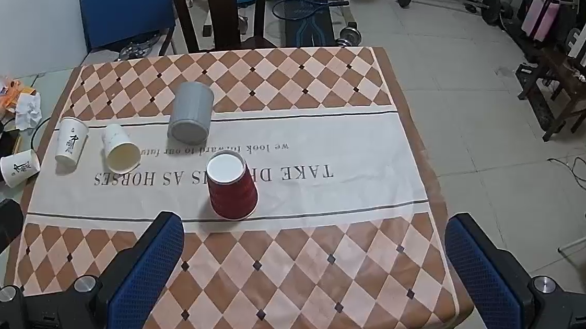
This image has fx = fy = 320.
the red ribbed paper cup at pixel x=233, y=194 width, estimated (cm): 7.1
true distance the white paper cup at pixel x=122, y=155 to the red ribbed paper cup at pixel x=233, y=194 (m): 0.257
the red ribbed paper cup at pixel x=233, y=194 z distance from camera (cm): 47.6
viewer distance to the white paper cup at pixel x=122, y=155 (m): 0.542
